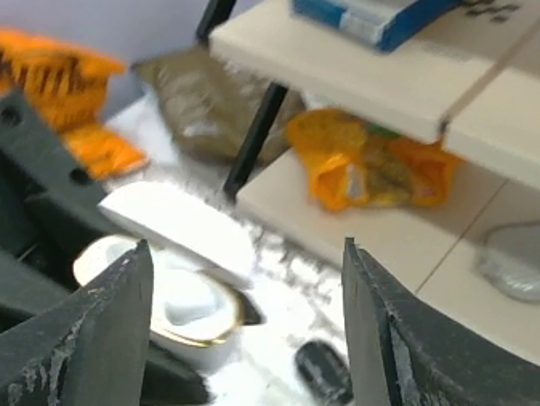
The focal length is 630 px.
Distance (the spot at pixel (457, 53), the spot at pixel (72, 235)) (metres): 0.394
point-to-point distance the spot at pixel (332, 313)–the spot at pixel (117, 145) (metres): 0.356
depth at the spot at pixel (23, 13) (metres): 0.749
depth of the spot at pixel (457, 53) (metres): 0.516
